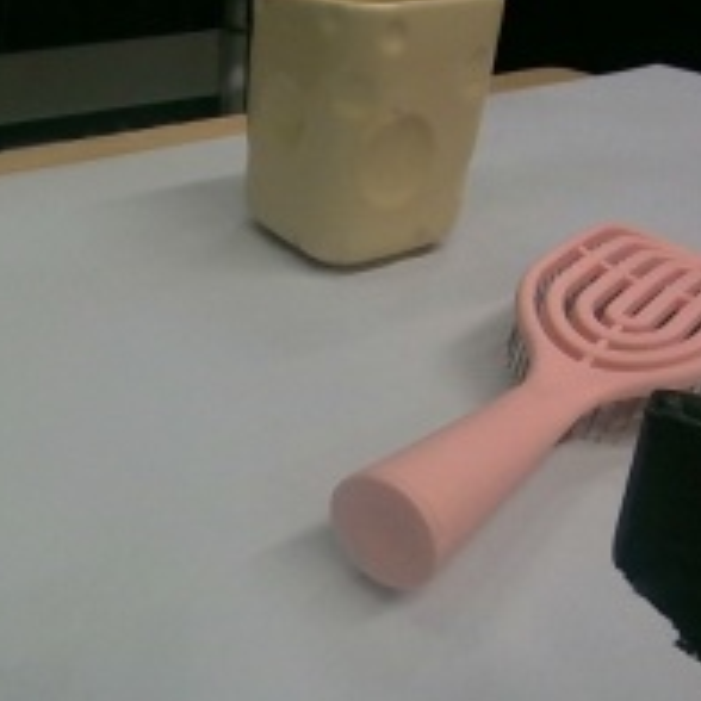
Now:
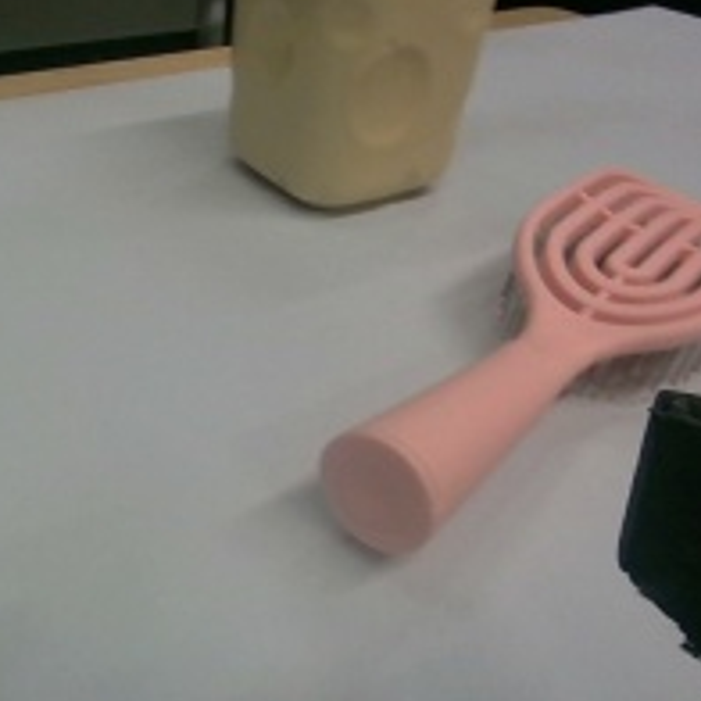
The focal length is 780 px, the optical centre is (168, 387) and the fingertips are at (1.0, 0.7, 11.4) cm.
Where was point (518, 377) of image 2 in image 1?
[521, 422]
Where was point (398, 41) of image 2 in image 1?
[402, 110]
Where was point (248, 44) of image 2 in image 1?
[261, 116]
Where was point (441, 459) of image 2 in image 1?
[445, 499]
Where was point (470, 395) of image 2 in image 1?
[473, 439]
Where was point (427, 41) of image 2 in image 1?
[429, 109]
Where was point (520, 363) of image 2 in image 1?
[523, 408]
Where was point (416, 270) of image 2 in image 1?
[426, 322]
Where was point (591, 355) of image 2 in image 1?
[593, 400]
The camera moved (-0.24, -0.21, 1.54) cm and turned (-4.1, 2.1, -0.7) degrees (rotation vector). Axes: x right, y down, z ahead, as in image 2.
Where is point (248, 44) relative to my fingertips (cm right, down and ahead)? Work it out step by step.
In image 1: (261, 116)
Lens distortion: small, but the point shifts too little to triangulate reliably
Depth by eye: about 32.4 cm
Right of the camera = (x - centre x) * depth / focal length = (248 - 168) * 32.4 / 780 = 3.3 cm
Down from the camera = (y - centre y) * depth / focal length = (44 - 387) * 32.4 / 780 = -14.2 cm
From the fingertips = (right, down, depth) - fingertips = (3.3, -14.2, 32.4) - (1.0, 0.7, 11.4) = (2.3, -14.9, 21.0) cm
Would closing now pinch that exact spot? no
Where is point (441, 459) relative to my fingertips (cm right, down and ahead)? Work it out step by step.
In image 1: (445, 499)
Lens distortion: small
Corrected for the turn = (445, 499) rotated by (4.1, -2.1, 0.7) degrees = (410, 445)
Disparity in x = 410 - 441 = -31 px
Pixels from centre = 410 - 168 = 242 px
Depth = (focal length * move right - pixels from centre * move ahead) / disparity = (780 * (-0.24) - 242 * 1.54) / (-31) = (-187.2 - 372.68) / (-31) = -559.88 / (-31) = 18.1 cm
Right of the camera = (x - centre x) * depth / focal length = (441 - 168) * 18.1 / 780 = 6.3 cm
Down from the camera = (y - centre y) * depth / focal length = (459 - 387) * 18.1 / 780 = 1.7 cm
From the fingertips = (right, down, depth) - fingertips = (6.3, 1.7, 18.1) - (1.0, 0.7, 11.4) = (5.3, 1.0, 6.7) cm
Would closing now pinch that exact spot? no
